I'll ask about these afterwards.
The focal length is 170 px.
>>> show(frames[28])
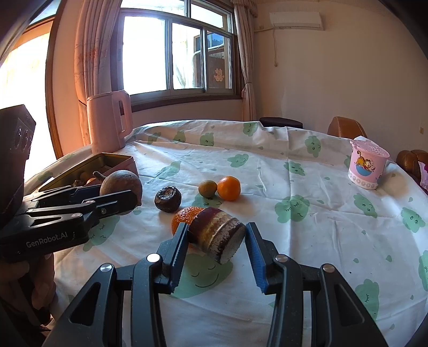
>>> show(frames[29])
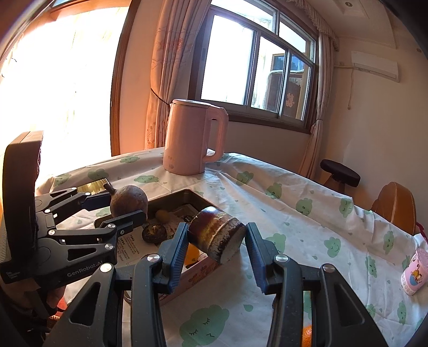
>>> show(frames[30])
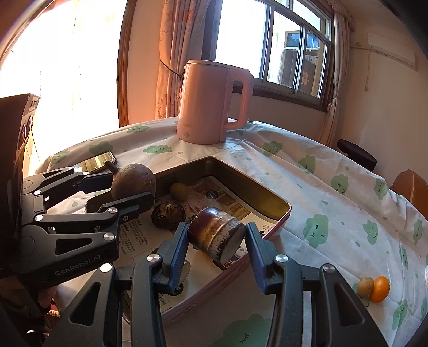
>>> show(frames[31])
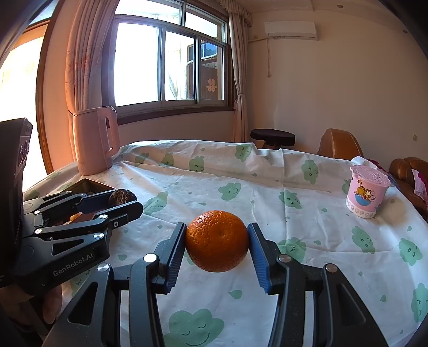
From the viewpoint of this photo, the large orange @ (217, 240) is 10 centimeters away.
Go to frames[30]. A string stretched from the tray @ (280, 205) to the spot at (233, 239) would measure 11 centimeters.
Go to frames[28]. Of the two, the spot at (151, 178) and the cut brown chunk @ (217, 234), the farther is the spot at (151, 178).
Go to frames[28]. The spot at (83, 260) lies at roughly 13 centimeters from the camera.
